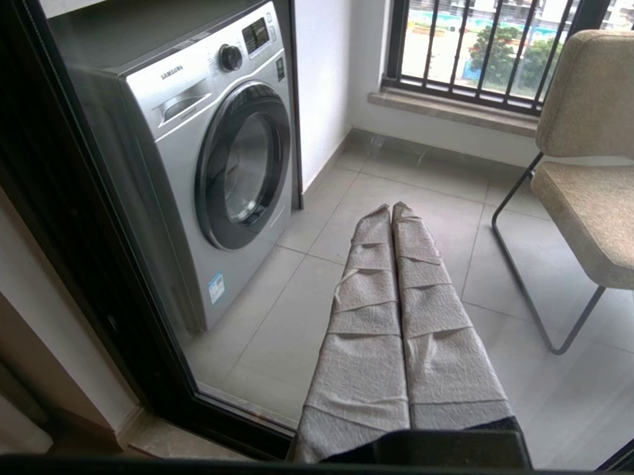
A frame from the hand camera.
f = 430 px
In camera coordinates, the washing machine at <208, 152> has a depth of 102.5 cm.
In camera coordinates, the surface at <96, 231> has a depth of 72.7 cm.
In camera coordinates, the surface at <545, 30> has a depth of 159.3 cm.
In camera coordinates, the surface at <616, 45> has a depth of 116.5 cm.
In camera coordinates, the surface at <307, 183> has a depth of 176.2 cm.
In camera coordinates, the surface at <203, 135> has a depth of 100.9 cm.
